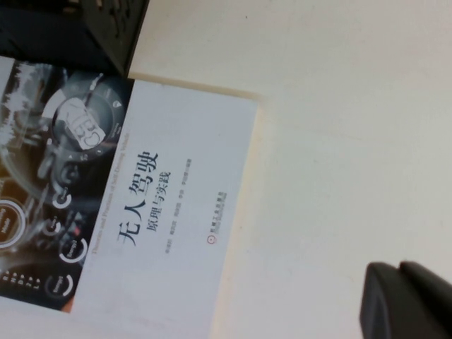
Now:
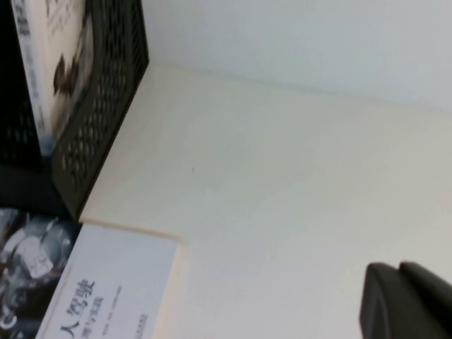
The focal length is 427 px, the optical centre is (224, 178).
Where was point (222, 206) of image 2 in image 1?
[312, 50]
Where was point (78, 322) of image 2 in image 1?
[143, 201]
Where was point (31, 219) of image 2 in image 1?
[69, 76]
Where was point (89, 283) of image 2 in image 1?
[151, 155]
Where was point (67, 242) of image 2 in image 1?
[118, 105]
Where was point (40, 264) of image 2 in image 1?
[89, 133]
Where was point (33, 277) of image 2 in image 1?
[83, 148]
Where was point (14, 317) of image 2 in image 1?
[68, 196]
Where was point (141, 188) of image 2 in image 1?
[202, 30]
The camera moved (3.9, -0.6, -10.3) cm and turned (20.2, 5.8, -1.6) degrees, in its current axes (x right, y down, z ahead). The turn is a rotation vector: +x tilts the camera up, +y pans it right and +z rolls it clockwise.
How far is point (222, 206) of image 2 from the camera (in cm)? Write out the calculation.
In image 1: (312, 50)
Lens distortion: small
Without the rotation = (312, 50) rotated by (-20.2, -5.8, 1.6) degrees = (266, 207)
Shift in x = 266 − 222 = 44 px
Pixels from centre = 266 − 224 = 42 px
Depth = (focal length × move right − pixels from centre × move ahead) / shift = (427 × 3.9 − 42 × (-10.3)) / 44 = (1665.3 − (-432.6)) / 44 = 2097.9 / 44 = 47.7 cm
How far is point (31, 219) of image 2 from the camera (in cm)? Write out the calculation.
In image 1: (69, 76)
Lens distortion: small
Without the rotation = (69, 76) rotated by (-20.2, -5.8, 1.6) degrees = (23, 223)
Shift in x = 23 − 31 = -8 px, too small to triangulate
Depth by eye ≈ 45.6 cm
